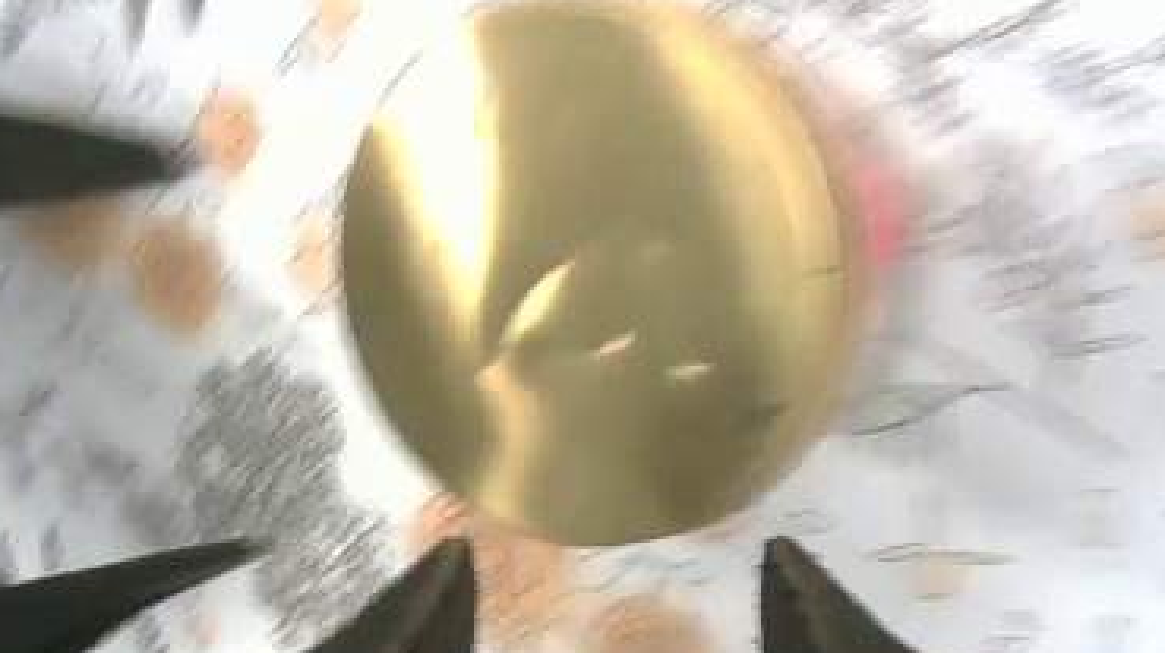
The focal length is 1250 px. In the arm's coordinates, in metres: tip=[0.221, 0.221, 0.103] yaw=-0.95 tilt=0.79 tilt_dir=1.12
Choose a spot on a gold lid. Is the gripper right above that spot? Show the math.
Gold lid: pixel (607, 288)
Spot straight below the gripper: (719, 496)
Offset right in the picture: about -0.017 m
Offset up in the picture: about 0.029 m
Picture right, in the arm's axes = (cos(yaw), sin(yaw)) = (cos(-0.95), sin(-0.95)) = (0.582, -0.813)
Picture up, in the arm's axes = (-sin(yaw), cos(yaw)) = (0.813, 0.582)
Move = offset right * picture right + offset up * picture up = -0.017 * (0.582, -0.813) + 0.029 * (0.813, 0.582) = (0.014, 0.031) m
Goal = tip + move = (0.221, 0.221) + (0.014, 0.031) = (0.235, 0.252) m
Distance to move = sqrt(0.014^2 + 0.031^2) = 0.034 m
Lined up (within 0.02 m)? 0.034 >= 0.02, so no
